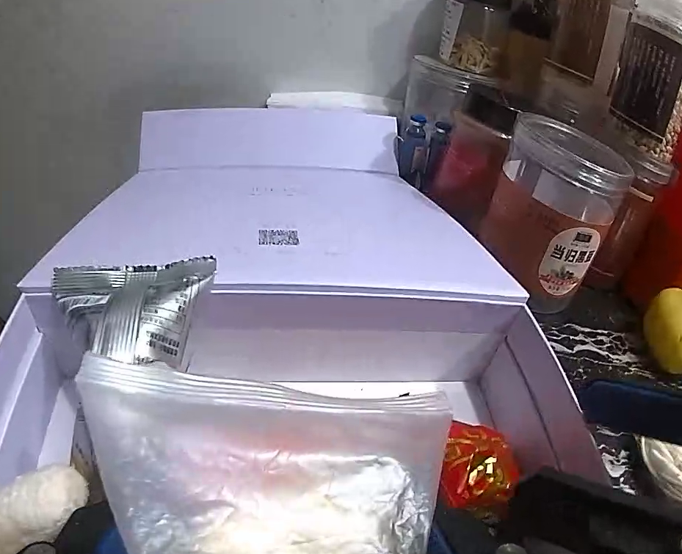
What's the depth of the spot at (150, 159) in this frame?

13.8 inches

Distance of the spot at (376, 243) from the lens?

8.7 inches

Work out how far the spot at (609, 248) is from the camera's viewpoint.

12.0 inches

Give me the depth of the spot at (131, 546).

2.9 inches

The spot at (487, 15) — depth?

13.2 inches

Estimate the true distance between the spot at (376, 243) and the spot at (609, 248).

8.2 inches

